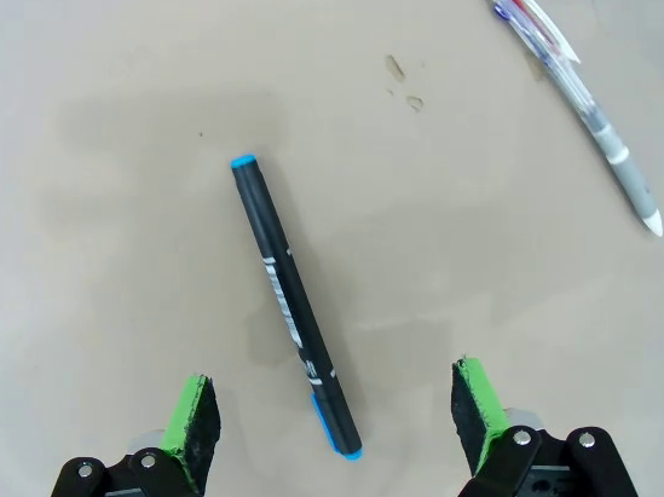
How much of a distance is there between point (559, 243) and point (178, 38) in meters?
0.172

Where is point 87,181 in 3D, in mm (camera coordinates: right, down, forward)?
(-89, -25, 143)

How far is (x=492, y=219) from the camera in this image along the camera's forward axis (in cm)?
16.6

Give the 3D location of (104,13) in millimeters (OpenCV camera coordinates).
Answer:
(-81, -86, 127)

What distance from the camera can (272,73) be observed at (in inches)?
5.60

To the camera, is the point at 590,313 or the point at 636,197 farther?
the point at 590,313

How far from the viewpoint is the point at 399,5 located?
141 mm

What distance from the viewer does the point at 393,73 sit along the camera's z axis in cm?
14.7

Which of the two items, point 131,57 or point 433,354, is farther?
point 433,354

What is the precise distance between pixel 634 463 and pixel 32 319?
0.368 metres

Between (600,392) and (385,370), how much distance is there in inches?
5.15

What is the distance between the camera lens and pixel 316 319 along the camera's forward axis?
167 mm

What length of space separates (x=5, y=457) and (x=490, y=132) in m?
0.283

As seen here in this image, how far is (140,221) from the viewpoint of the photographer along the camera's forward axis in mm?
149

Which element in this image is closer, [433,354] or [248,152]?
[248,152]

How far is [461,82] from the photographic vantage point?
15.1cm

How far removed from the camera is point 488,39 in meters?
0.147

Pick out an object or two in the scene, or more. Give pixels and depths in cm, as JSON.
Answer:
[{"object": "silver-white pen", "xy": [581, 97], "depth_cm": 14.9}]
